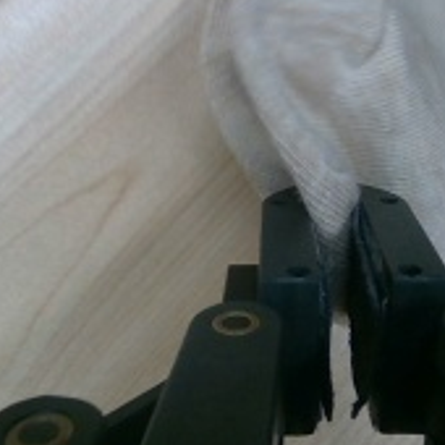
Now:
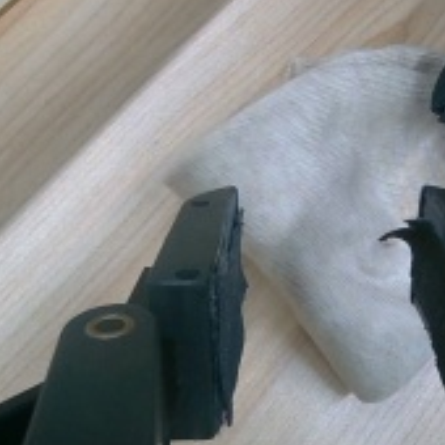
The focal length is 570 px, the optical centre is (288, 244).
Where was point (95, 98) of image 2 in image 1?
out of view
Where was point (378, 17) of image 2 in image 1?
out of view
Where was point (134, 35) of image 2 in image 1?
out of view
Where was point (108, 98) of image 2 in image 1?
out of view
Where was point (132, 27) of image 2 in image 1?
out of view
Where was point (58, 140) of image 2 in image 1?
out of view
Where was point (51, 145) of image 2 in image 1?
out of view
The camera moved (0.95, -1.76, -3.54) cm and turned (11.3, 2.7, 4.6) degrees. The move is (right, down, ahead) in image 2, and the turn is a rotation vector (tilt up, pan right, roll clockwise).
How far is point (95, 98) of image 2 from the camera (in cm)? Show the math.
In image 1: out of view, so can't triangulate
Depth ≈ 16.7 cm
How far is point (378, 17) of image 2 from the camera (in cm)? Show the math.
In image 1: out of view, so can't triangulate
Depth ≈ 19.1 cm
